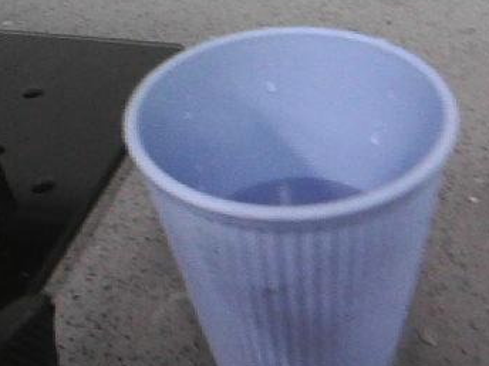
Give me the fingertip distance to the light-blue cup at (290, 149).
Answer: Roughly 116 mm.
